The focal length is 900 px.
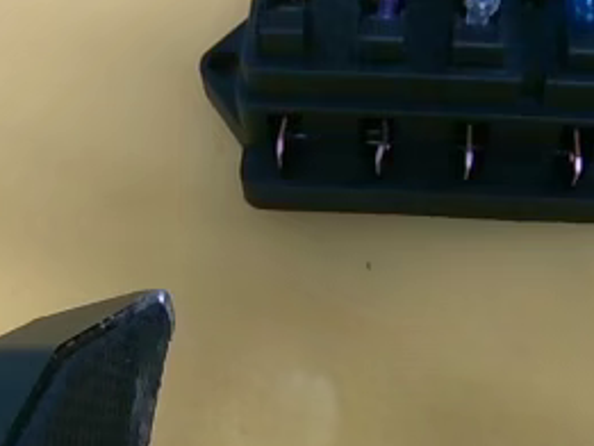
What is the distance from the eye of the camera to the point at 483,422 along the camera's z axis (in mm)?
140

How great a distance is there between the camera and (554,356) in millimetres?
145

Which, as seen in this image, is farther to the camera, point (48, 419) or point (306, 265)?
point (306, 265)

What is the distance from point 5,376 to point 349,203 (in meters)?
0.086

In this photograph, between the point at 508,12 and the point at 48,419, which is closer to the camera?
the point at 48,419

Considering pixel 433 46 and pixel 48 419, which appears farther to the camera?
pixel 433 46

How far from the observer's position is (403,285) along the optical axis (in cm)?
15.5

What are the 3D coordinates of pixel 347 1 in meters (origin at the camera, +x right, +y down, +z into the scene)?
(0.008, -0.035, 0.142)

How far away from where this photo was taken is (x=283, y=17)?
5.42 inches

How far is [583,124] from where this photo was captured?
137mm

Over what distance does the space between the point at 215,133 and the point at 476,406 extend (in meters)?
0.072

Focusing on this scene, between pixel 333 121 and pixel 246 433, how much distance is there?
0.051 meters

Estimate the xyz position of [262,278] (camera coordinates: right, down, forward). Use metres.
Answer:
(-0.006, 0.010, 0.158)

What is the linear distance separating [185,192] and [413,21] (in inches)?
2.13

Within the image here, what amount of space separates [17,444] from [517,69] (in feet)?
0.313

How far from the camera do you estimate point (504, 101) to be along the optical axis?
0.449 feet

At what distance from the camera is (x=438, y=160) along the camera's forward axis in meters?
0.148

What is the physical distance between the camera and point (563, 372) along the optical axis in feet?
0.471

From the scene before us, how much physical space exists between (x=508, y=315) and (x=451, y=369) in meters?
0.014

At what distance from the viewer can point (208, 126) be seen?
175mm

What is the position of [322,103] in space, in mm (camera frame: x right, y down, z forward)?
(4, -19, 141)
